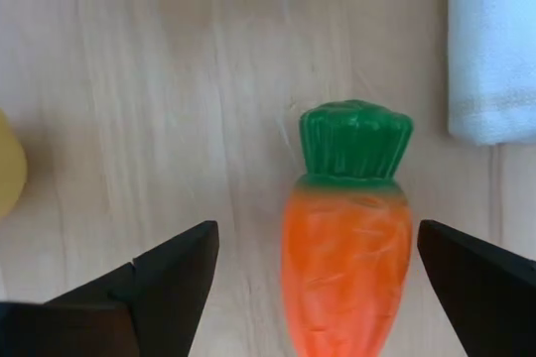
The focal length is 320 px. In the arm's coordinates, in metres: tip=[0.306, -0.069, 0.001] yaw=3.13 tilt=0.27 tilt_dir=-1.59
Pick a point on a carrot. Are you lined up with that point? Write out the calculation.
Carrot: pixel (347, 233)
Spot straight below the gripper: (322, 237)
Offset right in the picture ~ 0.005 m
Offset up in the picture ~ 0.007 m
Picture right, in the arm's axes = (cos(yaw), sin(yaw)) = (cos(3.13), sin(3.13)) = (-1.000, 0.012)
Picture up, in the arm's axes = (-sin(yaw), cos(yaw)) = (-0.012, -1.000)
Move = offset right * picture right + offset up * picture up = 0.005 * (-1.000, 0.012) + 0.007 * (-0.012, -1.000) = (-0.005, -0.007) m
Target = tip + move = (0.306, -0.069) + (-0.005, -0.007) = (0.301, -0.076) m
Distance to move = sqrt((-0.005)**2 + (-0.007)**2) = 0.009 m
Lined up (within 0.02 m)? 0.009 < 0.02, so yes
